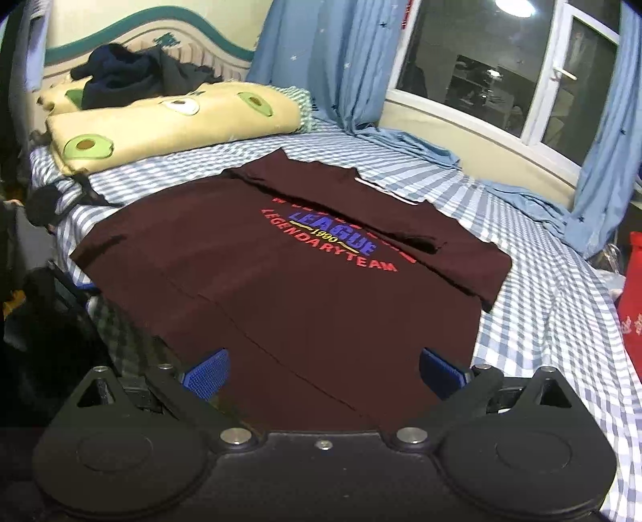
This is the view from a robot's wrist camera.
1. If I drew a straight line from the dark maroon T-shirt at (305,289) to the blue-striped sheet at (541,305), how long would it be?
Looks like 46.9 cm.
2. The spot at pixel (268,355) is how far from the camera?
Around 27.1 cm.
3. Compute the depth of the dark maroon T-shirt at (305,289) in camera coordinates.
I'd say 35.6 cm.
